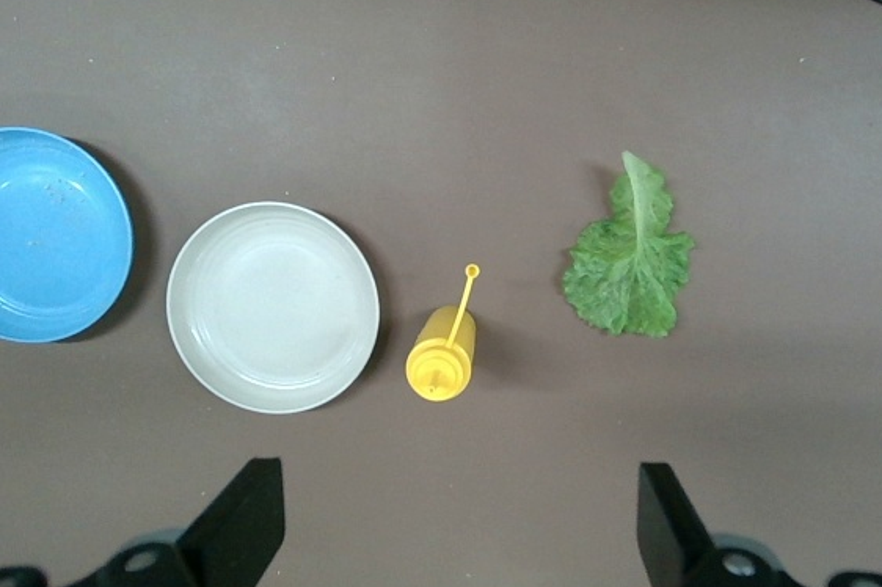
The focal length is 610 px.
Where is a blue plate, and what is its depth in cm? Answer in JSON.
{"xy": [65, 214], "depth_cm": 56.5}
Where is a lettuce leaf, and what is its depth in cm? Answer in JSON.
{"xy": [625, 275], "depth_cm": 55.7}
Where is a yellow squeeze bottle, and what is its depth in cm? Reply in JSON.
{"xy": [437, 369], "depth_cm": 43.2}
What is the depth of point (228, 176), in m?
0.571
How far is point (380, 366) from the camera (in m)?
0.589
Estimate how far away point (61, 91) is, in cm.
56.4
